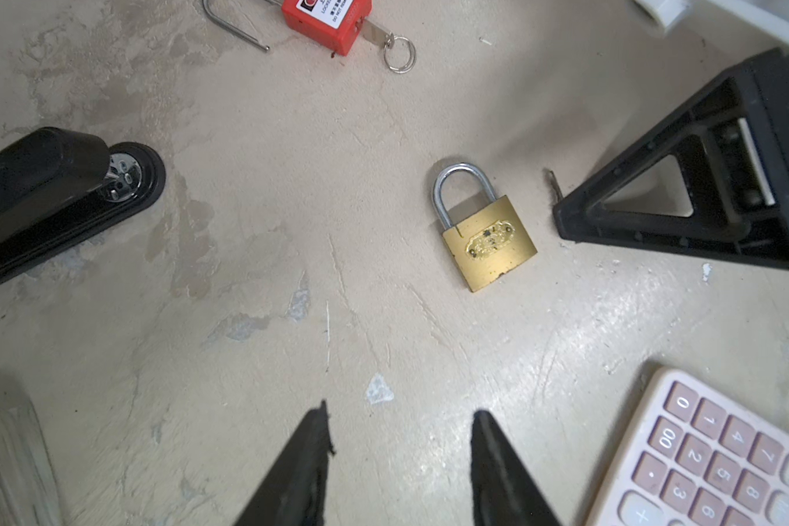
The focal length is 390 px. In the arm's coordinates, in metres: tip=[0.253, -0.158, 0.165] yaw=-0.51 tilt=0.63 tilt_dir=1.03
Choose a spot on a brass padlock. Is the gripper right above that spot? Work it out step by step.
Brass padlock: at (490, 245)
Going straight down, the gripper lands at: (391, 341)
Offset right in the image ≈ 0.060 m
Offset up in the image ≈ 0.054 m
Image right, in the arm's axes = (cos(yaw), sin(yaw)) = (cos(-0.51), sin(-0.51)) = (0.873, -0.488)
Image up, in the arm's axes = (-sin(yaw), cos(yaw)) = (0.488, 0.873)
Move = offset right * image right + offset up * image up = 0.060 * (0.873, -0.488) + 0.054 * (0.488, 0.873) = (0.079, 0.018) m
Target = tip + move = (0.253, -0.158) + (0.079, 0.018) = (0.332, -0.140) m
Length of the move = sqrt(0.079^2 + 0.018^2) = 0.081 m
Lined up (within 0.02 m)? 0.081 >= 0.02, so no
